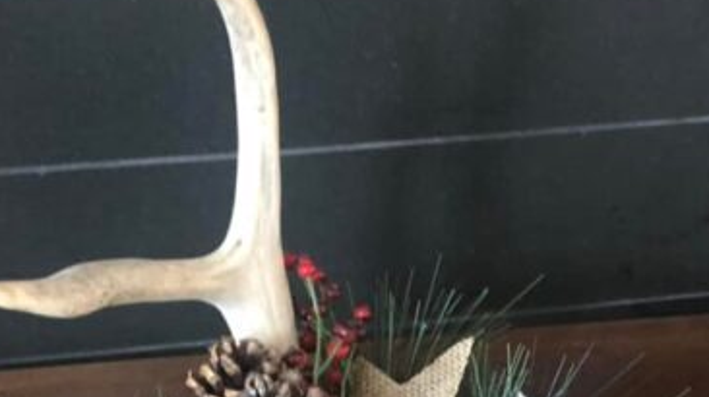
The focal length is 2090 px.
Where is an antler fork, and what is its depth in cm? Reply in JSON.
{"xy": [252, 200], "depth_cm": 84.4}
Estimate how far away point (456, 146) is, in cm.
99.5
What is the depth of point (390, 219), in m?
1.018
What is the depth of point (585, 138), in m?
1.009
